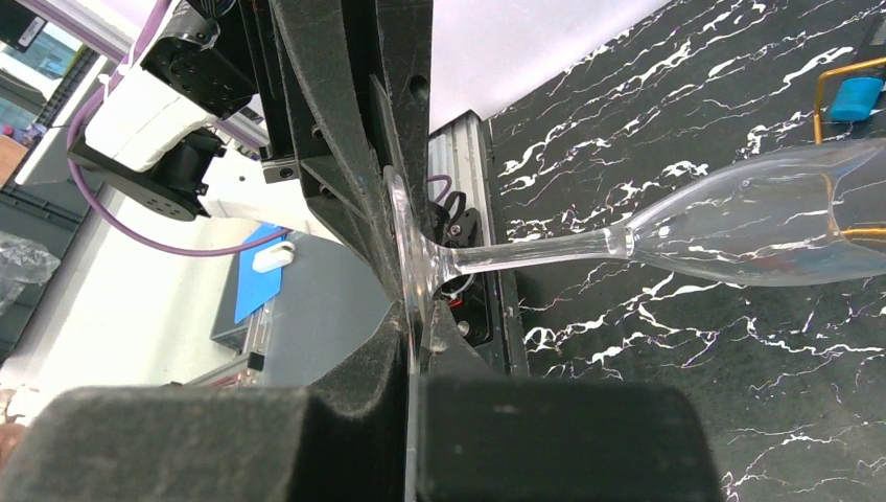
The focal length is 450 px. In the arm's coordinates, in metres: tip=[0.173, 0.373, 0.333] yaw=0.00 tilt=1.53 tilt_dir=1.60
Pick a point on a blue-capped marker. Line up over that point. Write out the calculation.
Blue-capped marker: pixel (859, 89)
Where the gripper would land: (683, 466)
Error right in the picture: about 0.226 m
Error up in the picture: about 0.249 m
Picture right, in the arm's axes = (cos(yaw), sin(yaw)) = (cos(0.00), sin(0.00)) = (1.000, 0.000)
Picture up, in the arm's axes = (-sin(yaw), cos(yaw)) = (0.000, 1.000)
Move = error right * picture right + error up * picture up = 0.226 * (1.000, 0.000) + 0.249 * (0.000, 1.000) = (0.226, 0.249) m
Target = tip + move = (0.173, 0.373) + (0.226, 0.249) = (0.399, 0.622) m
Distance to move = sqrt(0.226^2 + 0.249^2) = 0.336 m
Lined up already (within 0.02 m)? 0.336 >= 0.02, so no
